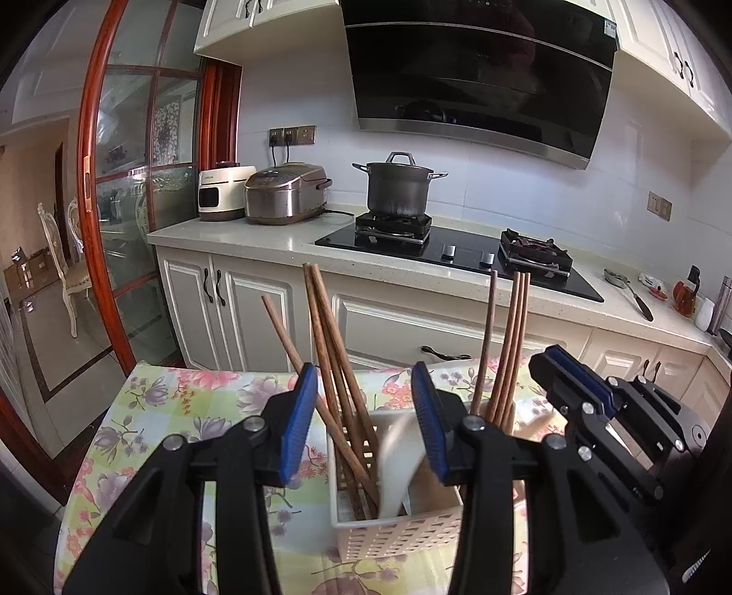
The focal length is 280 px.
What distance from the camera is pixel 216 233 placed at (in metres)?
0.864

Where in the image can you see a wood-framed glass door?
[133, 183]

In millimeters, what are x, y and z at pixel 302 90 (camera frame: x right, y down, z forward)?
(-289, -973, 1015)

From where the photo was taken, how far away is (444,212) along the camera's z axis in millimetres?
1084

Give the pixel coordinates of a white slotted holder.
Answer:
[398,536]

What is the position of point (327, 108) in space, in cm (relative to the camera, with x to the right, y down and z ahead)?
(-16.5, -84.9, 103.0)

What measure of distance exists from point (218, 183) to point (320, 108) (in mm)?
558

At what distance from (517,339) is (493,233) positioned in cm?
95.4

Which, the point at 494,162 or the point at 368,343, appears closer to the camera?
the point at 368,343

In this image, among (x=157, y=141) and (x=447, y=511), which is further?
(x=157, y=141)

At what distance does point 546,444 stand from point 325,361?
136 millimetres

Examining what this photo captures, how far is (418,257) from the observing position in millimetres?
681

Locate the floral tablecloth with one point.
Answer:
(183, 412)

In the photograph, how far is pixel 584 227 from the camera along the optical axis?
88.9 cm

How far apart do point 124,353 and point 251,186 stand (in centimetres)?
94.3

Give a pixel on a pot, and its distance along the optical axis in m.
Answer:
(398,183), 0.757 m

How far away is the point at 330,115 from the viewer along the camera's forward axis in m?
1.040

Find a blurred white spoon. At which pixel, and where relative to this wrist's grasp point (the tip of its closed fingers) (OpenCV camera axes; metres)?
[400, 458], offset (0.025, 0.071, 0.038)

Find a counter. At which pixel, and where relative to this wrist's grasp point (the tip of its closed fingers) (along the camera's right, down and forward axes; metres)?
(256,234), offset (-0.347, -0.251, 0.715)

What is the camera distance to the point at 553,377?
12.4 centimetres

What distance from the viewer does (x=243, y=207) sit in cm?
102.7

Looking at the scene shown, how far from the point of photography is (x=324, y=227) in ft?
2.997

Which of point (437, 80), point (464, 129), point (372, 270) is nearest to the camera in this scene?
point (372, 270)
